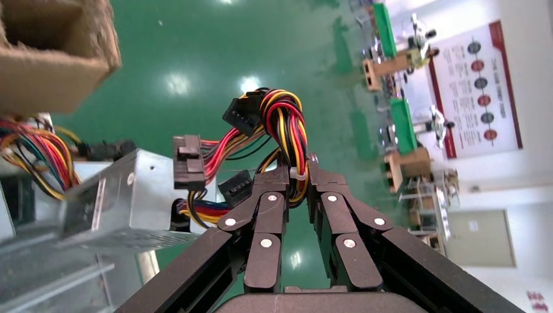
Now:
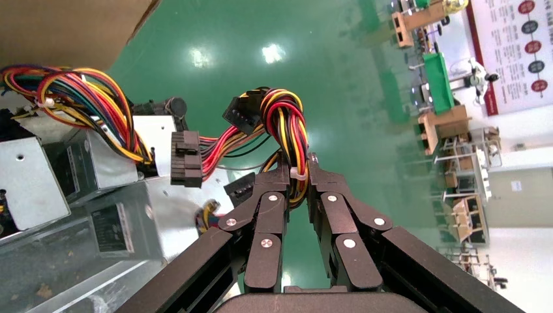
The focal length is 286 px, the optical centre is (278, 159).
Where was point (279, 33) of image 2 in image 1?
[256, 70]
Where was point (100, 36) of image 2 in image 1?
[62, 93]
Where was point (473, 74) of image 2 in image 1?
[433, 120]
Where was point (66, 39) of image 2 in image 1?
[31, 95]
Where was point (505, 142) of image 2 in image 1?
[462, 184]
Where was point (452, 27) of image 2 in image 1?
[417, 77]
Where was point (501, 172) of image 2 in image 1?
[460, 212]
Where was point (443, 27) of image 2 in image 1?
[409, 76]
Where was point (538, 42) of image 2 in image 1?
[488, 97]
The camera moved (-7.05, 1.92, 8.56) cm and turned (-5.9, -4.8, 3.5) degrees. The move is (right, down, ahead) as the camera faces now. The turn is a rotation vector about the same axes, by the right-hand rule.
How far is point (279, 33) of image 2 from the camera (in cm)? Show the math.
In image 1: (256, 70)
Lens distortion: small
With the camera's turn undone = (256, 70) rotated by (5.9, 4.8, -3.5) degrees = (273, 38)
Disparity in x = 273 - 279 = -6 px, too small to triangulate
Depth ≈ 222.2 cm
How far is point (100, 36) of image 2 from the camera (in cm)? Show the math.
In image 1: (62, 93)
Lens distortion: small
With the camera's turn undone = (62, 93) rotated by (5.9, 4.8, -3.5) degrees = (88, 78)
Disparity in y = 78 - 36 = 42 px
Pixels from centre = 78 - 159 = -81 px
Depth = (focal length × move down - pixels from centre × move ahead) / disparity = (286 × 1.92 - (-81) × 8.56) / 42 = (549.12 - (-693.36)) / 42 = 1242.48 / 42 = 29.6 cm
